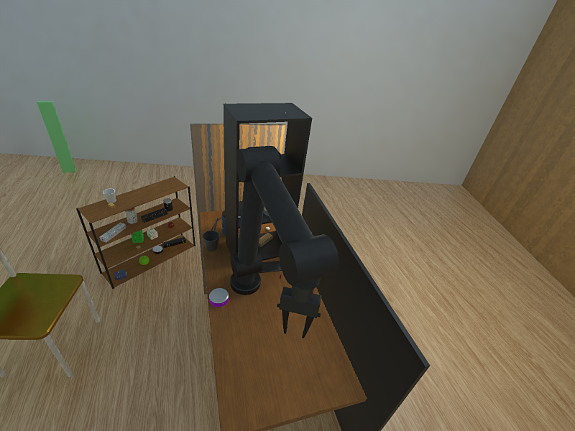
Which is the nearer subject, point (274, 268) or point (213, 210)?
point (274, 268)

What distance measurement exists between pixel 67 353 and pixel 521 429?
2946 millimetres

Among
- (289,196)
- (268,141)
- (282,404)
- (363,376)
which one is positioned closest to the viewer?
(289,196)

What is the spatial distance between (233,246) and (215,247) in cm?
16.0

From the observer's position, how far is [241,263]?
1.315 meters

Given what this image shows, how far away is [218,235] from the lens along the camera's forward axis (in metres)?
1.615

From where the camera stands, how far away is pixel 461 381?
6.911 ft

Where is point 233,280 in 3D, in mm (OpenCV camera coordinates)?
(-256, 307, 1423)

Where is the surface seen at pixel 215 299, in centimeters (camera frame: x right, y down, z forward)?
(-31.7, 37.1, 132.4)

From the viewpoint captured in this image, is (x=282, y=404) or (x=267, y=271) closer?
(x=282, y=404)

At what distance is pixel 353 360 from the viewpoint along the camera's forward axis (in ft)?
5.128

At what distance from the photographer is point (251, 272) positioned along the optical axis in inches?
53.26

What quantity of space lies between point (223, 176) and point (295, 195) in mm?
624

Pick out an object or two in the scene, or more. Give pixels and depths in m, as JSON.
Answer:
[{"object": "can", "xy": [218, 297], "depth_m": 1.336}, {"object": "phone", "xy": [271, 266], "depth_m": 1.558}, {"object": "cup", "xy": [210, 236], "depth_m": 1.636}]

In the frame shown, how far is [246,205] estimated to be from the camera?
109.0cm

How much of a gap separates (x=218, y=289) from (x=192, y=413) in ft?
3.117

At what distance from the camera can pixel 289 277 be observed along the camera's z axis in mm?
772

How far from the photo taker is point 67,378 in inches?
72.74
